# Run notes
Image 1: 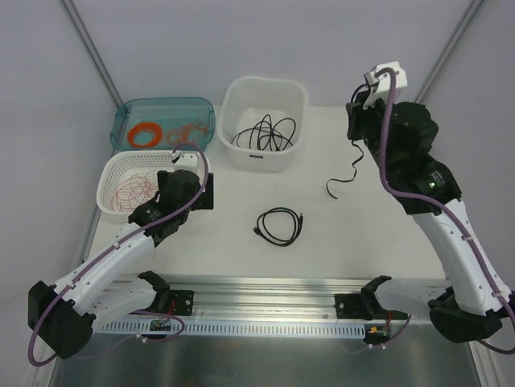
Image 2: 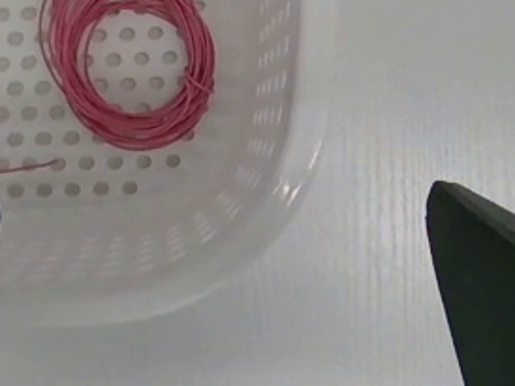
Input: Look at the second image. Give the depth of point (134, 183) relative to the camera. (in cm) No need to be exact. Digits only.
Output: 30
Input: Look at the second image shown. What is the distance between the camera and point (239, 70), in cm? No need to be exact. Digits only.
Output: 30
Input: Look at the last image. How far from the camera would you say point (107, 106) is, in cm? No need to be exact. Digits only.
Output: 29
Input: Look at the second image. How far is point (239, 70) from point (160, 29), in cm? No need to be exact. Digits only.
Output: 4
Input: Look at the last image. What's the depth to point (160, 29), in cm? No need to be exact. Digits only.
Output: 30
